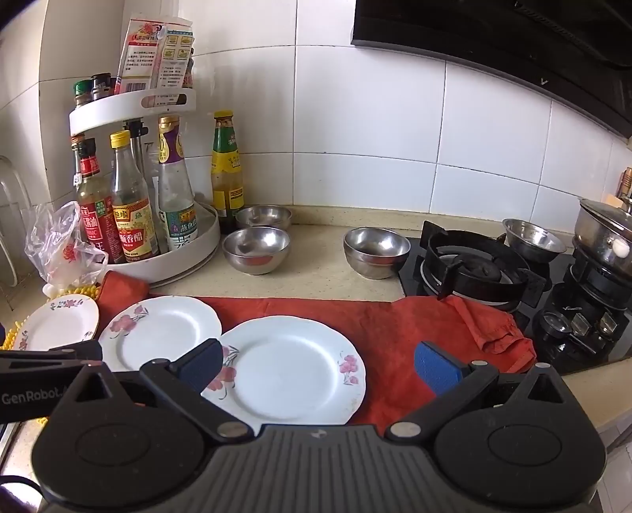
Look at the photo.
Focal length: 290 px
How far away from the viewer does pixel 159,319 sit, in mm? 367 mm.
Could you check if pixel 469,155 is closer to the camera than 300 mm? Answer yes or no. No.
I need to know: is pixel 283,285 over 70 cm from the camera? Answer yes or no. No.
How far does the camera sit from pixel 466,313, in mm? 379 mm.
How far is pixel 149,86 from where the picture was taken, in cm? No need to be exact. 32 cm.
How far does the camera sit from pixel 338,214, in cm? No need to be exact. 67 cm.
